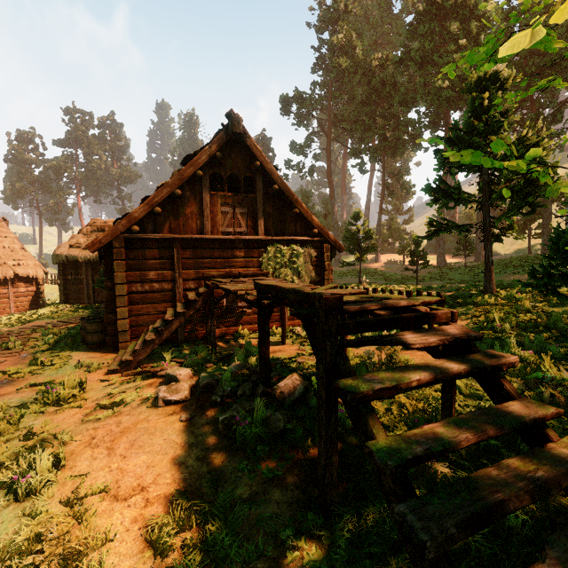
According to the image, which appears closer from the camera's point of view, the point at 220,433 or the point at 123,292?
the point at 220,433

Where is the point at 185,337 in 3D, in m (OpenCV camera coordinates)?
(-3.46, 1.89, 10.02)

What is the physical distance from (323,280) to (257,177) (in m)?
4.95

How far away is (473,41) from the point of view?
2508cm

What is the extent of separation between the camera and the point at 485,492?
65.2 inches

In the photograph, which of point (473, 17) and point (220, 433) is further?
point (473, 17)

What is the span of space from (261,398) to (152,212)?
790cm

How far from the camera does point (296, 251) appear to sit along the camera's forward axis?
11555mm

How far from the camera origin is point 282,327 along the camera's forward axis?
867cm

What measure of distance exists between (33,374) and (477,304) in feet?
45.9

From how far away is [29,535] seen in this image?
2615mm

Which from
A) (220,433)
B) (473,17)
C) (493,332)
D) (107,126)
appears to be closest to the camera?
(220,433)

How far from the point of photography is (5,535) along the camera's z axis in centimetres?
266

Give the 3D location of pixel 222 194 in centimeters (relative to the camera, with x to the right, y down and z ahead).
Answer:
(-230, -333, 1060)

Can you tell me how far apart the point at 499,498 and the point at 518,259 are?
31.0 meters

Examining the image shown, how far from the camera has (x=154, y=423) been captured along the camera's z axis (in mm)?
4094

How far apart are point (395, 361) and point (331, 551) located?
2990 mm

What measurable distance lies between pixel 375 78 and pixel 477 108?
2792 centimetres

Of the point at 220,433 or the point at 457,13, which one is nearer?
the point at 220,433

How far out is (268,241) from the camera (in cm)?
1112

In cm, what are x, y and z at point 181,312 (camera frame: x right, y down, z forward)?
(-276, 78, 764)

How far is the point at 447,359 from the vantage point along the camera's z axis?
2.48 meters

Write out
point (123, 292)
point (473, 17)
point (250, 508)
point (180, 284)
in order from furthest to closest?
point (473, 17), point (180, 284), point (123, 292), point (250, 508)
